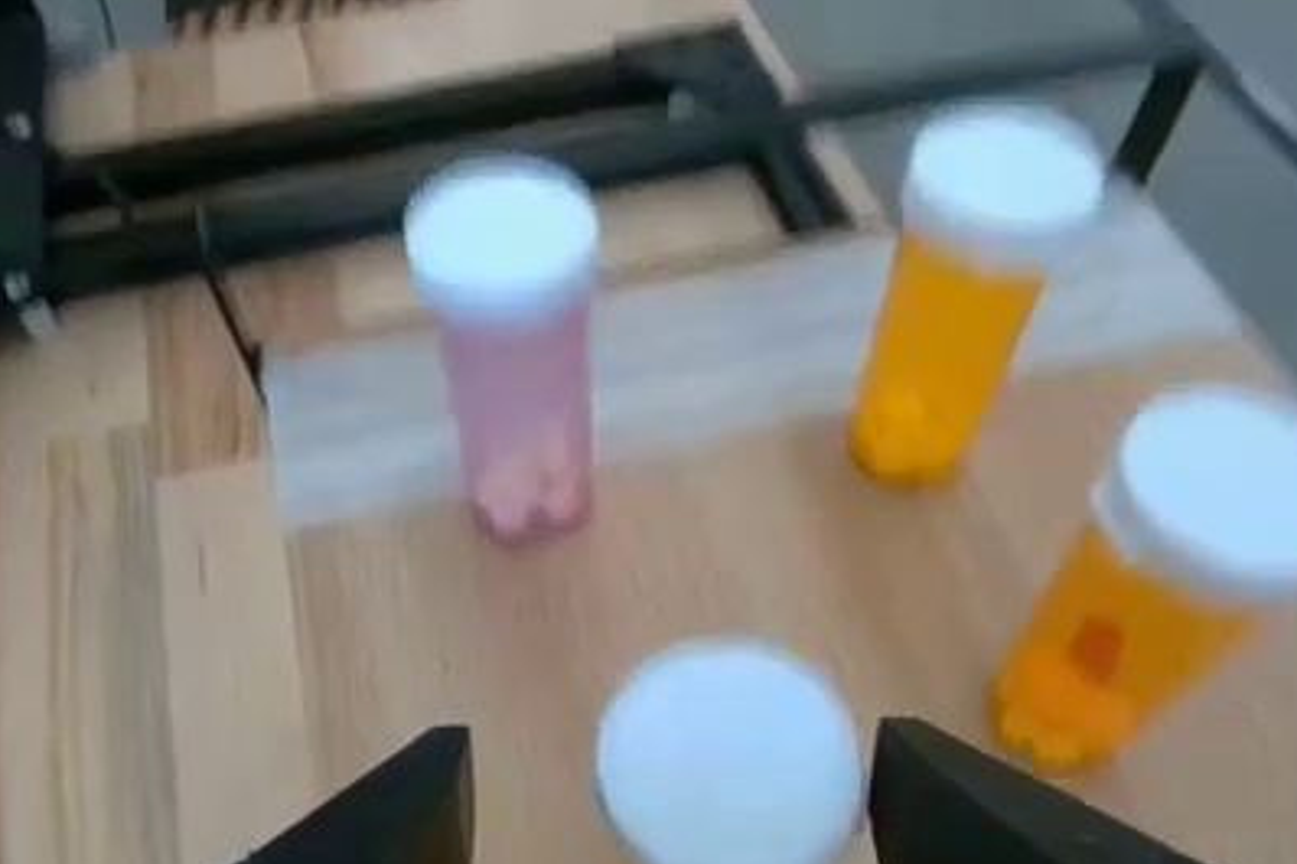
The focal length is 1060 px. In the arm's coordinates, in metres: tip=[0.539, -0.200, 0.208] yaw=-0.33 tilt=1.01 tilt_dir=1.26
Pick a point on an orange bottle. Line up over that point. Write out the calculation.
Orange bottle: at (721, 813)
Going straight down, the gripper lands at: (684, 769)
Offset right in the picture ≈ 0.003 m
Offset up in the picture ≈ -0.008 m
Picture right, in the arm's axes = (cos(yaw), sin(yaw)) = (cos(-0.33), sin(-0.33)) = (0.946, -0.324)
Picture up, in the arm's axes = (-sin(yaw), cos(yaw)) = (0.324, 0.946)
Move = offset right × picture right + offset up × picture up = 0.003 × (0.946, -0.324) + (-0.008) × (0.324, 0.946) = (0.000, -0.009) m
Goal = tip + move = (0.539, -0.200) + (0.000, -0.009) = (0.539, -0.209) m
Distance to move = √(0.000² + (-0.009)²) = 0.009 m
Lined up to begin with (within 0.02 m)? 0.009 < 0.02, so yes
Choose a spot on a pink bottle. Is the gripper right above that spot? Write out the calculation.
Pink bottle: at (510, 340)
Going straight down, the gripper lands at: (684, 769)
Offset right in the picture ≈ -0.021 m
Offset up in the picture ≈ 0.065 m
Picture right, in the arm's axes = (cos(yaw), sin(yaw)) = (cos(-0.33), sin(-0.33)) = (0.946, -0.324)
Picture up, in the arm's axes = (-sin(yaw), cos(yaw)) = (0.324, 0.946)
Move = offset right × picture right + offset up × picture up = -0.021 × (0.946, -0.324) + 0.065 × (0.324, 0.946) = (0.001, 0.068) m
Goal = tip + move = (0.539, -0.200) + (0.001, 0.068) = (0.540, -0.132) m
Distance to move = √(0.001² + 0.068²) = 0.068 m
Lined up (within 0.02 m)? 0.068 ≥ 0.02, so no
